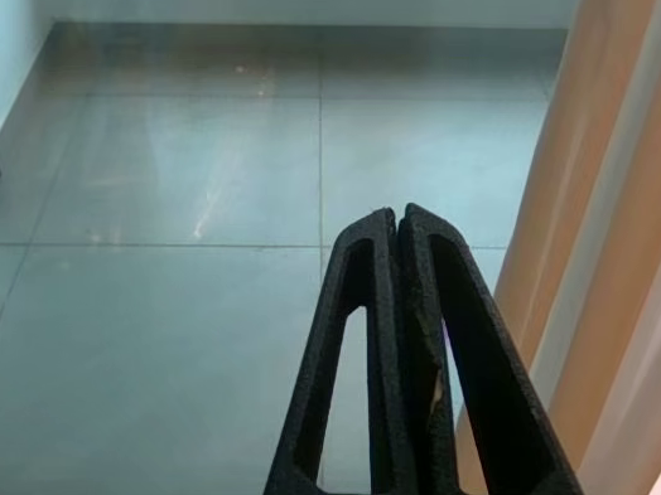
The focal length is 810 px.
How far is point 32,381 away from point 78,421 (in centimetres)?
12.5

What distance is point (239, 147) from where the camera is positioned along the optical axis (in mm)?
1812

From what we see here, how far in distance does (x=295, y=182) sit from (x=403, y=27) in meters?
0.64

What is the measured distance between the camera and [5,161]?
1758 millimetres

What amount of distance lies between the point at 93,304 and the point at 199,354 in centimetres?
23.9

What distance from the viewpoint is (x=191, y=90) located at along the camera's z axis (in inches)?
77.40

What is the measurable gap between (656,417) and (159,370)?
933 millimetres

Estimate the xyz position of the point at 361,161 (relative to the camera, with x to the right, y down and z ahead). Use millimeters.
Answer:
(68, -186, 1781)

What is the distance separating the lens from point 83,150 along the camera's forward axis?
1798 mm

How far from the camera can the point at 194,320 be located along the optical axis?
146.0 cm

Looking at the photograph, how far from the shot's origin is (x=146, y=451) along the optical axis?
126.7cm

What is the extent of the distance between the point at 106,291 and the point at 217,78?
2.349ft

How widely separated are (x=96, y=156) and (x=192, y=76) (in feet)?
1.18

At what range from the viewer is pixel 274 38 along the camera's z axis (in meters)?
2.12

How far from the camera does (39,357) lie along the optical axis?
139.4cm

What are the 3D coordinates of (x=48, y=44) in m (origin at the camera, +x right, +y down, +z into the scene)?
(-0.706, -0.505, 2.023)

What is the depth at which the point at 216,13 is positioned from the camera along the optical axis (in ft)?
6.86

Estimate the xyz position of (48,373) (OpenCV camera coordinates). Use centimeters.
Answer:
(-48.4, 21.8, 137.3)
